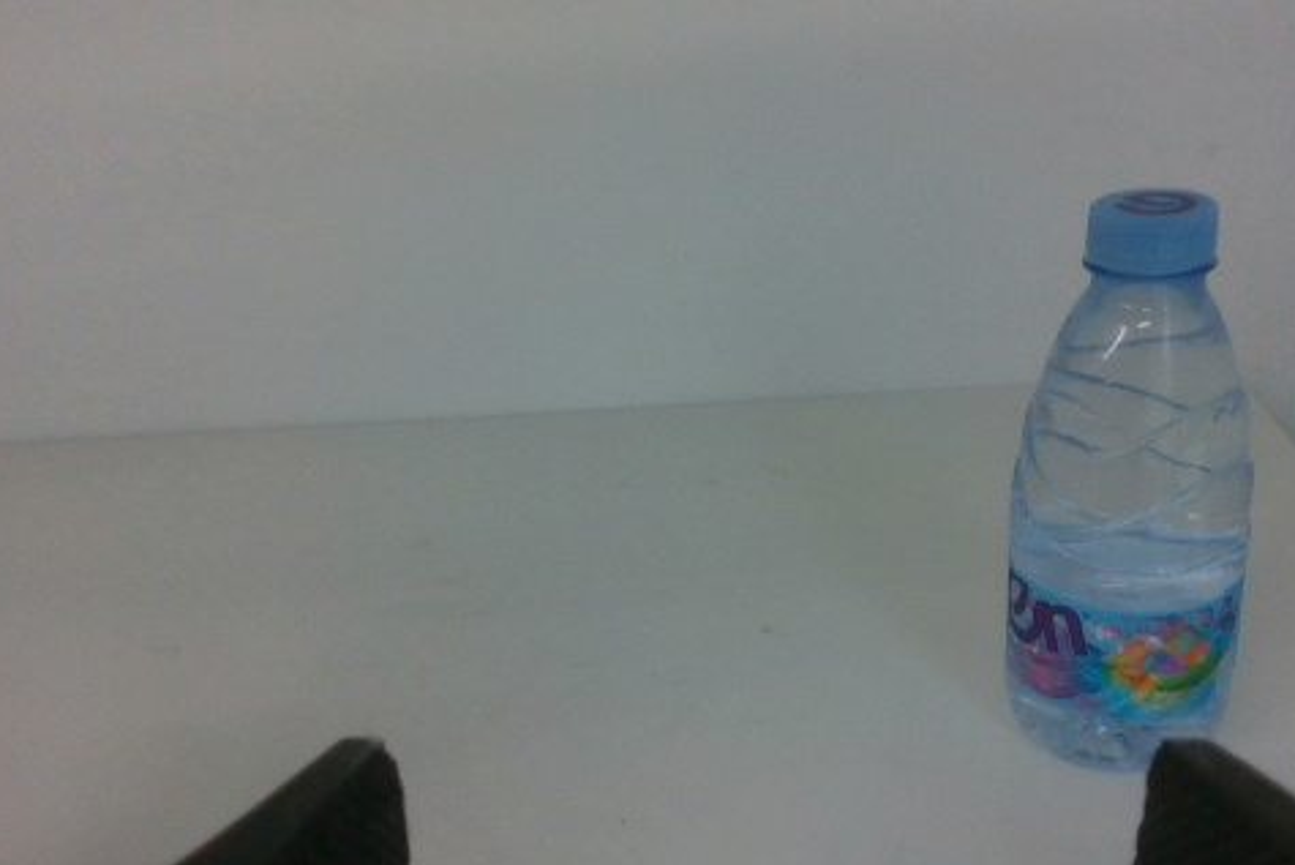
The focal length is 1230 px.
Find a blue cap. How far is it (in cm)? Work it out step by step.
Location: (1154, 222)
Edge pixels: (1089, 231), (1214, 231)
Span in the image = 1214 - 1089 = 125 px
Physical span ~ 3.1 cm
Depth = focal length * physical span / span in the image = 1230 * 3.1 / 125 = 30.5 cm
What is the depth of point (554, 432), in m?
0.64
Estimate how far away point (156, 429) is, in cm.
67.9
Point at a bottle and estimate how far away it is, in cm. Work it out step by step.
Location: (1135, 467)
Edge pixels: (1109, 768), (1156, 188)
Span in the image = sqrt((1156 - 1109)**2 + (768 - 188)**2) = 582 px
Physical span ~ 16.9 cm
Depth = focal length * physical span / span in the image = 1230 * 16.9 / 582 = 35.7 cm
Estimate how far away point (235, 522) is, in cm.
57.6
